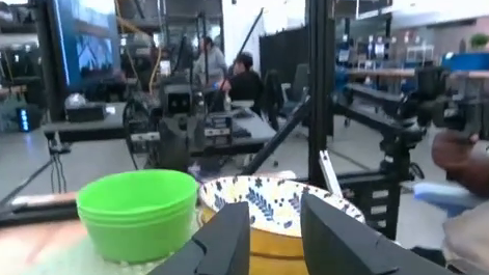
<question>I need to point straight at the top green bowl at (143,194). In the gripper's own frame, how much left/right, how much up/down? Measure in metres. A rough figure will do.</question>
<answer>Move 0.13 metres to the left and 0.13 metres down.</answer>
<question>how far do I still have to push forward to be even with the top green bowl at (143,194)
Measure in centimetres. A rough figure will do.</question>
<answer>26 centimetres ahead.</answer>
